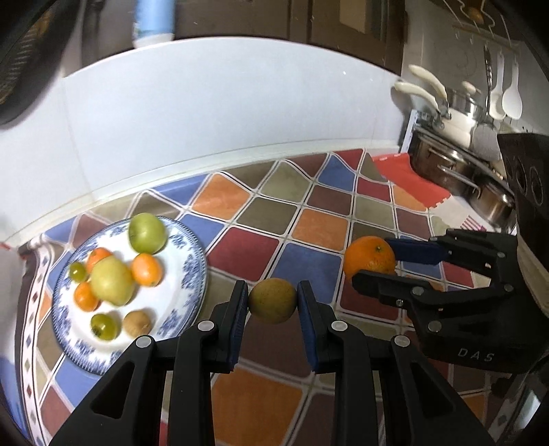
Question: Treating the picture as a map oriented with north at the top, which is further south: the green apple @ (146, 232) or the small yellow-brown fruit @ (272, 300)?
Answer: The small yellow-brown fruit.

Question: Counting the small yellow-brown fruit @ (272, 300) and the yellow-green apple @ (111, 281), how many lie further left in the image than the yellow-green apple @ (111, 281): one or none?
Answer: None.

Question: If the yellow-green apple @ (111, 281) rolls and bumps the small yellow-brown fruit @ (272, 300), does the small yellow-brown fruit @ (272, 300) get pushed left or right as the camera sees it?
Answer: Right.

